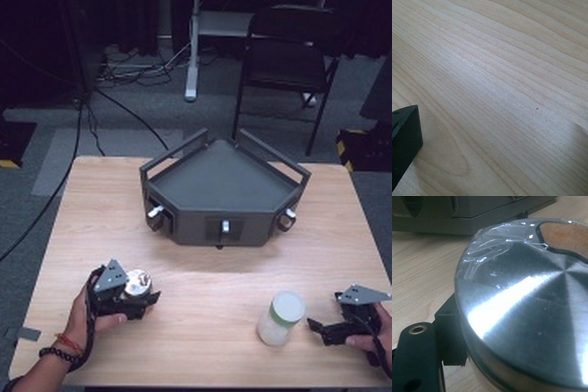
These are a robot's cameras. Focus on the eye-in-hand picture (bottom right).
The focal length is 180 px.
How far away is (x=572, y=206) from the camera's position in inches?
11.04

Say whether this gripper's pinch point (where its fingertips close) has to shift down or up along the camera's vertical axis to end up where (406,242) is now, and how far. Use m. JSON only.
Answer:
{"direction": "up", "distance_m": 0.061}

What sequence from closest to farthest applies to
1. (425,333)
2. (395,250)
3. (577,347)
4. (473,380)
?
(577,347), (425,333), (473,380), (395,250)

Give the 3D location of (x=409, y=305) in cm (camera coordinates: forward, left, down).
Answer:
(17.2, 7.1, 1.1)

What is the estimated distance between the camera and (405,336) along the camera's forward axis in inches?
3.17

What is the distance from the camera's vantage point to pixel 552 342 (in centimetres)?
5.8

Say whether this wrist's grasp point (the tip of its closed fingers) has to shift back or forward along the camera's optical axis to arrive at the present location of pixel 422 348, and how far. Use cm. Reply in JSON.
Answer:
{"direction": "back", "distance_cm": 3.6}

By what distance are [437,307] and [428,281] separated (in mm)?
33

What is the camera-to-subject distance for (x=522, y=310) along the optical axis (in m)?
0.07

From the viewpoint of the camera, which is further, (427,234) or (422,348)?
(427,234)

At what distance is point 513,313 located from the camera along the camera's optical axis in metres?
0.07

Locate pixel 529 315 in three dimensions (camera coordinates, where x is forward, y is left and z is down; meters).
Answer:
(0.065, -0.015, 0.008)

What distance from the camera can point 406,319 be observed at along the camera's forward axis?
16.4 cm

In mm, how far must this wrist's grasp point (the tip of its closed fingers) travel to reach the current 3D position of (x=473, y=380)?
78

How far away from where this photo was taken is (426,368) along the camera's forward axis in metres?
0.06

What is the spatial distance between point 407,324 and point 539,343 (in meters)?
0.13

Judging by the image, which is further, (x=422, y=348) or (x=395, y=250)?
(x=395, y=250)

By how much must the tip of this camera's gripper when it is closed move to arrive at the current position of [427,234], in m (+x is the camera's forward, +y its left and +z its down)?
(0.120, 0.102, -0.074)

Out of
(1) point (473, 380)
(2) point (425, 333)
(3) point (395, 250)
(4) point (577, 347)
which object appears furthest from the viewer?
(3) point (395, 250)

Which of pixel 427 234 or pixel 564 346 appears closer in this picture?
pixel 564 346

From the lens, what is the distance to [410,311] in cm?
16.9

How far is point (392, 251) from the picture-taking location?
0.21 metres

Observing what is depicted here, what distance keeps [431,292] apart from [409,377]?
4.93 inches

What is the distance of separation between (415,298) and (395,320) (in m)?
0.03

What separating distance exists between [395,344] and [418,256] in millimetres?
97

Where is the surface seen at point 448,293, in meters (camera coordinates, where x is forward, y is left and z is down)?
(0.180, 0.039, 0.000)
